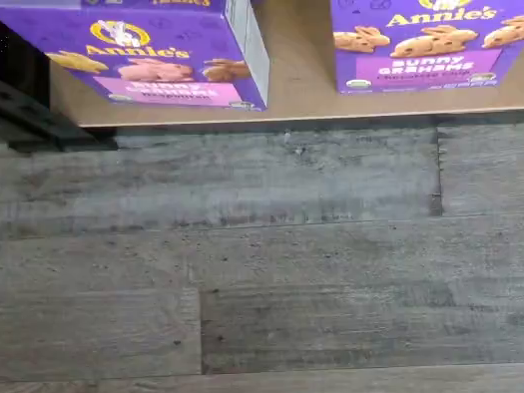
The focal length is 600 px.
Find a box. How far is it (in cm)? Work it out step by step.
Position in the image: (395, 45)
Edge pixels: (335, 46), (523, 46)
Size in the image = 523 − 335 = 188 px
True size ≈ 13.7 cm
Distance = focal length × true size / size in the image = 600 × 13.7 / 188 = 43.7 cm
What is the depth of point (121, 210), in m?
0.604
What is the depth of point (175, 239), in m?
0.598
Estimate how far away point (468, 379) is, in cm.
56.8
